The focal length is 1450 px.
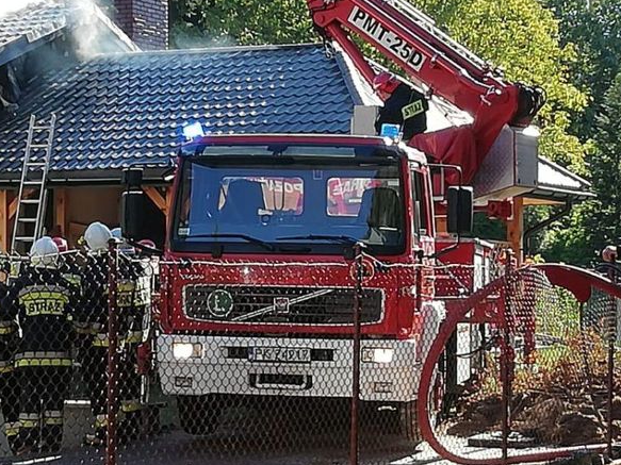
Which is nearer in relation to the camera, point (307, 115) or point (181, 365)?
point (181, 365)

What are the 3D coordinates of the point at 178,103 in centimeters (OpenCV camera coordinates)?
(-199, -194, 2201)

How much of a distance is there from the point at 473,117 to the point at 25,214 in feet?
27.8

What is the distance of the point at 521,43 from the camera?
4520 cm

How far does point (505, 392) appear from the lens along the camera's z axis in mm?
9530

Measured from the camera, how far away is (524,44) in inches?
1787

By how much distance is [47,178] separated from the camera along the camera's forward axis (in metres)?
20.3

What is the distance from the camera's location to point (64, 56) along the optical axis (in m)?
24.8

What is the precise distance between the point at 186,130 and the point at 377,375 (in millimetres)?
2628

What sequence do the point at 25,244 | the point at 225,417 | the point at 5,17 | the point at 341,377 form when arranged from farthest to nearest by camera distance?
1. the point at 5,17
2. the point at 25,244
3. the point at 225,417
4. the point at 341,377

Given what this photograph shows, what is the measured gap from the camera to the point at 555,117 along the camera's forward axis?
47601 millimetres

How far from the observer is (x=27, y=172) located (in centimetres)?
2037

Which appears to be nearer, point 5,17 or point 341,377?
point 341,377

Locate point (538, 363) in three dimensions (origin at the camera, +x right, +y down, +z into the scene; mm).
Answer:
(2113, 1214, 13395)

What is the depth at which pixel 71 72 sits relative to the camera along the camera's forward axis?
24061mm

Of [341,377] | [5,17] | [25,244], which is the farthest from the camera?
[5,17]

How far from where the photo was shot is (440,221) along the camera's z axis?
13608mm

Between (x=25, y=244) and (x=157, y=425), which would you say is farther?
(x=25, y=244)

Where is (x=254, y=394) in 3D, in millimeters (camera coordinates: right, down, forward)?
(-429, 1230, 10993)

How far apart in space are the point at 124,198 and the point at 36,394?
1792mm

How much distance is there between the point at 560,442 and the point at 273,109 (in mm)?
10246

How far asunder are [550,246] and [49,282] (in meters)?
39.0

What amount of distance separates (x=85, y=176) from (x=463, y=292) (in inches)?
352
